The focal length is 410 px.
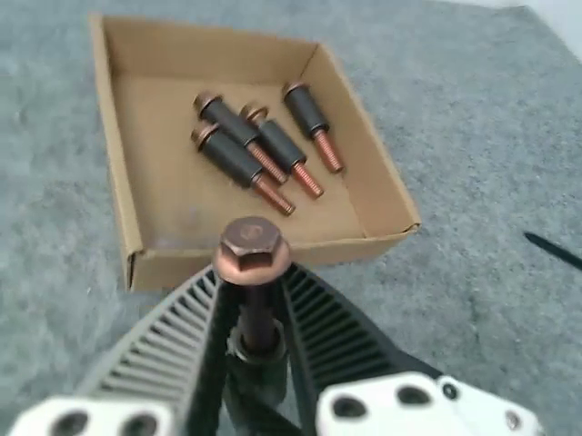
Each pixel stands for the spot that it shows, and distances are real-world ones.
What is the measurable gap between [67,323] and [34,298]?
2.3 cm

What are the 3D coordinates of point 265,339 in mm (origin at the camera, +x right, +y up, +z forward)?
(-6, -40, 133)

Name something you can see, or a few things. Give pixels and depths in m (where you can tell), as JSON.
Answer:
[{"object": "copper bolt", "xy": [251, 250], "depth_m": 0.110}, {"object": "cardboard box", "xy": [109, 137]}]

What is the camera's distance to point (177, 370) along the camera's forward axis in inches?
3.36

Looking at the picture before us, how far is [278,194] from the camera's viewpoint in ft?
0.956

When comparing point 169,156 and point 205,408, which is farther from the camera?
point 169,156

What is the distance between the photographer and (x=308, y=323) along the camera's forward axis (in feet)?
0.325

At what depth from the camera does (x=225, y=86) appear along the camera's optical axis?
0.343 metres

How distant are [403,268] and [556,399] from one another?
5.83 inches

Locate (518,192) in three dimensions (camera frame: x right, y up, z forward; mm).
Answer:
(229, 24, 401)

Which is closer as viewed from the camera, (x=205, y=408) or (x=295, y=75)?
(x=205, y=408)

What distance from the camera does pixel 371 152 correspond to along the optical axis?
0.303 meters

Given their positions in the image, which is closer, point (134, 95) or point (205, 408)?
point (205, 408)

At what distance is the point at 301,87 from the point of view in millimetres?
341

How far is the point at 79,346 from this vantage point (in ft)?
0.732

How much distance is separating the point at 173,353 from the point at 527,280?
0.345 m

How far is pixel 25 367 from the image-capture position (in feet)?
0.691

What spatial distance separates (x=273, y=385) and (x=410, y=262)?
19.8 cm
